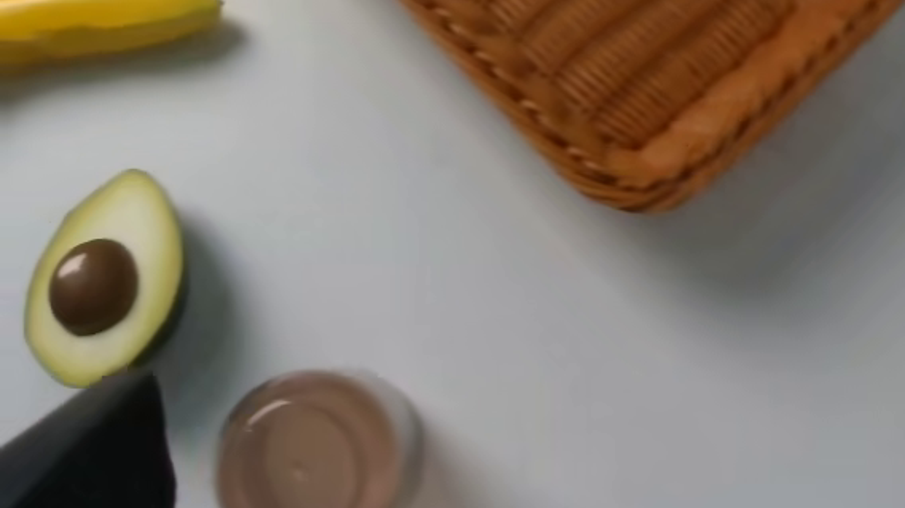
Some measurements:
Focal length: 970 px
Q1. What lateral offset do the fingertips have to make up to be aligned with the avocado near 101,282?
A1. Left: 0.160 m

